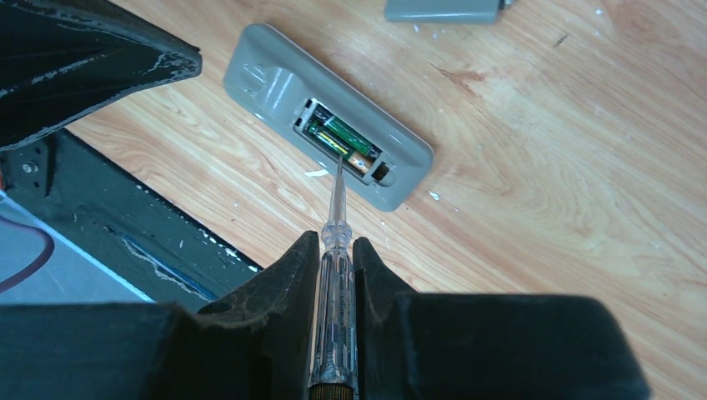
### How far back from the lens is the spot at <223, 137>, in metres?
0.254 metres

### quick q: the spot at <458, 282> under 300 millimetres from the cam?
yes

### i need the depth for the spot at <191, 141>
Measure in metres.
0.264 metres

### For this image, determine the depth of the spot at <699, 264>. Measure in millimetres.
191 millimetres

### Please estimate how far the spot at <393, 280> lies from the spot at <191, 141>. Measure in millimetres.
223 millimetres

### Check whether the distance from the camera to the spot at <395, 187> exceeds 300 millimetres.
no

